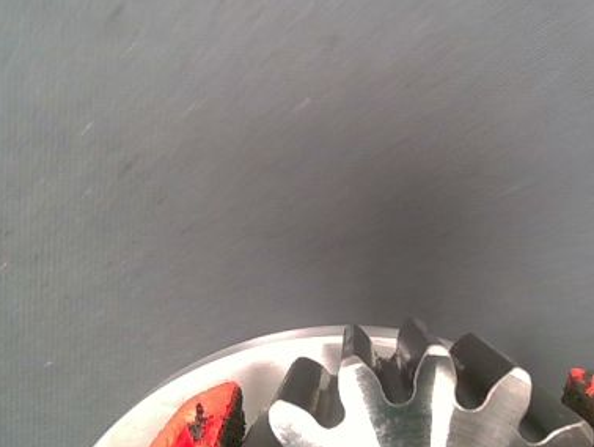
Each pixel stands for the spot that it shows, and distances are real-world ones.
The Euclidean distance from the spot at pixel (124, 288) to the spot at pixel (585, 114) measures 10.3 centimetres.
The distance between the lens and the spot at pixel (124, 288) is 13.2 centimetres.
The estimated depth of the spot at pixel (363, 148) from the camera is 12.4 centimetres.
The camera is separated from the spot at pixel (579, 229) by 12.2 centimetres.
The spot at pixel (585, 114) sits 11.9 centimetres from the camera.
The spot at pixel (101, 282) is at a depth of 13.2 centimetres.
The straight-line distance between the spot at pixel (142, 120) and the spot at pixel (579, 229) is 9.4 centimetres.
